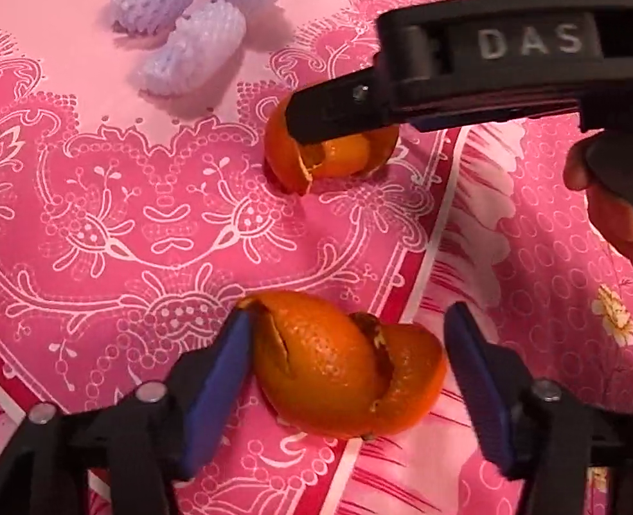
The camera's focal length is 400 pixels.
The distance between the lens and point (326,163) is 17.1 centimeters.
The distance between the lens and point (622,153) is 9.4 centimeters.
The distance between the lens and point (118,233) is 14.5 centimeters.
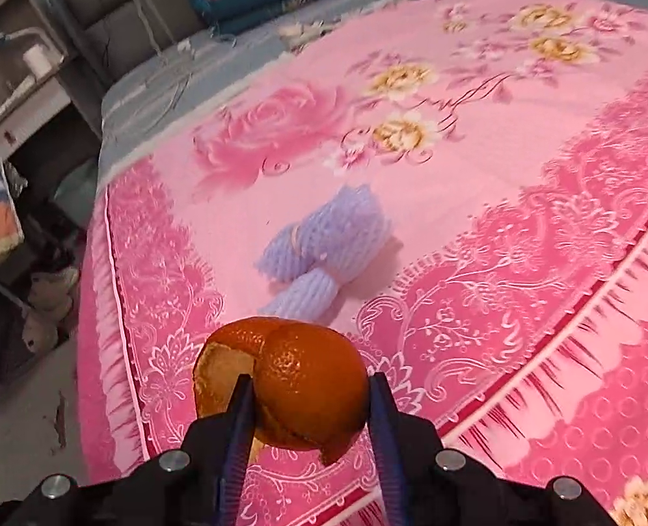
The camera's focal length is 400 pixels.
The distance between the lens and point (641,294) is 23.7 centimeters.
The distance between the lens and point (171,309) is 41.0 centimeters.
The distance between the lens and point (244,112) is 71.0 centimeters.
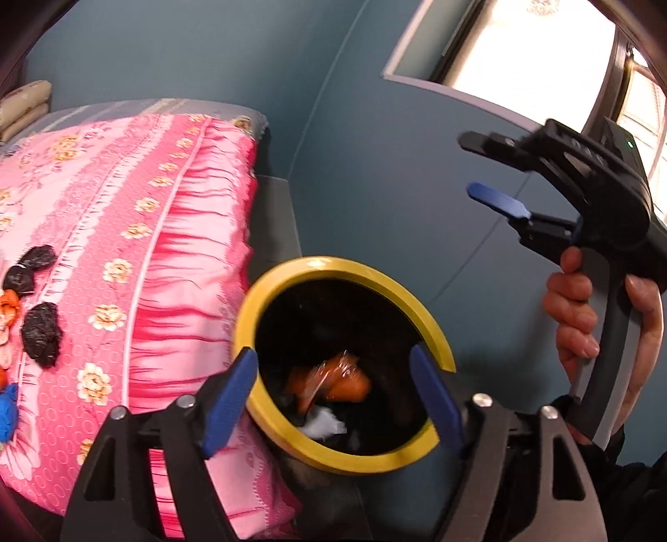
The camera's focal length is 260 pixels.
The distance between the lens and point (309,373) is 36.6 centimeters.
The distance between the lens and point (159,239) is 34.2 centimeters.
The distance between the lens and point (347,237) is 81.7 centimeters.
